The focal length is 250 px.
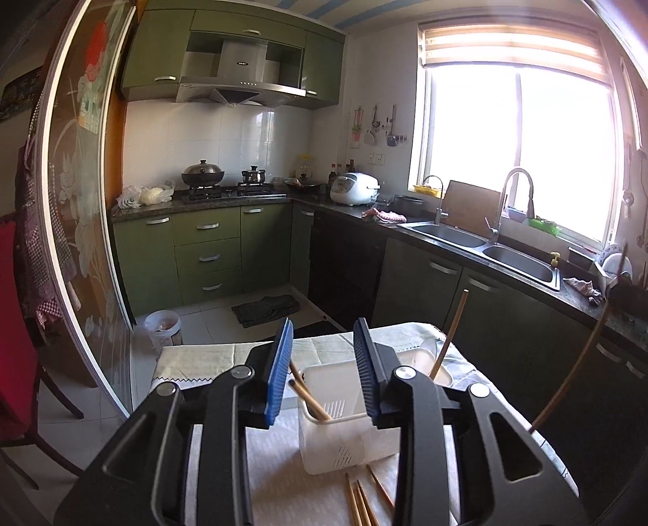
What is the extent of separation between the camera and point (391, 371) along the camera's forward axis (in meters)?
0.082

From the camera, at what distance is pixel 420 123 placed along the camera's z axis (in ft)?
4.769

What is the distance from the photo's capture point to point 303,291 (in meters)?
1.892

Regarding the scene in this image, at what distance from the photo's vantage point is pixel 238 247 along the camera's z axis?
1662mm

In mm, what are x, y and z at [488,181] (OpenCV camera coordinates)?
(1024, -518, 1224)

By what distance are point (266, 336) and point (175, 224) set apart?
0.922 m

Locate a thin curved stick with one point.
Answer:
(575, 364)

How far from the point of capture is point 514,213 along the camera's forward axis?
1040mm

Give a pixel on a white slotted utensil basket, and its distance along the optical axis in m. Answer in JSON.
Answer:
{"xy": [344, 437], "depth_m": 0.180}

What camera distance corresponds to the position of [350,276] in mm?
1403

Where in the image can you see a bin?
[162, 328]

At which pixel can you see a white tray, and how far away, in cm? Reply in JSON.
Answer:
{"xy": [421, 360], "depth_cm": 24.0}

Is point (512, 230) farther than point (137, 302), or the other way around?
point (137, 302)

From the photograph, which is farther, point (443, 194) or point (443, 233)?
point (443, 194)

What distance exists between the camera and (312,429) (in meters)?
0.167

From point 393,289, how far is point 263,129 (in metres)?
1.765

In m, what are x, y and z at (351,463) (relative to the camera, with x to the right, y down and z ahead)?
(0.035, 0.235, 0.225)

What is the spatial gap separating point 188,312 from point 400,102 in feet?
7.147

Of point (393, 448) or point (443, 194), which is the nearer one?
point (393, 448)

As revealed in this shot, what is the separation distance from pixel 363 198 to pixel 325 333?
916mm

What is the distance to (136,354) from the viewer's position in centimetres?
113.9
